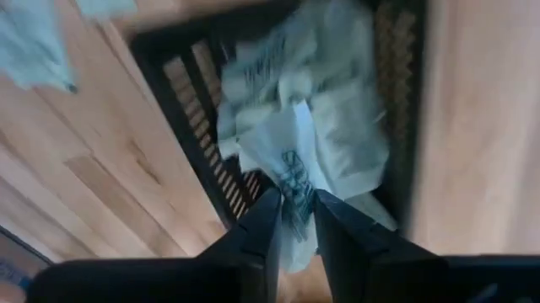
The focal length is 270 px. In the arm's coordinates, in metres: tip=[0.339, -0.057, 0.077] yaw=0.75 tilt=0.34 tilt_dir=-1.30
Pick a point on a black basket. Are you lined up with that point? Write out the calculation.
Black basket: at (182, 51)
Going straight down, the gripper lands at: (302, 198)
Offset right in the picture ≈ -0.066 m
Offset up in the picture ≈ 0.038 m
Picture right, in the arm's axes = (cos(yaw), sin(yaw)) = (cos(0.75), sin(0.75)) = (0.732, 0.682)
Picture up, in the arm's axes = (-sin(yaw), cos(yaw)) = (-0.682, 0.732)
Move = offset right × picture right + offset up × picture up = -0.066 × (0.732, 0.682) + 0.038 × (-0.682, 0.732) = (-0.074, -0.017) m
Target = tip + move = (0.339, -0.057) + (-0.074, -0.017) = (0.265, -0.074) m
Distance to move = √((-0.074)² + (-0.017)²) = 0.076 m
Lined up (within 0.02 m)? 0.076 ≥ 0.02, so no
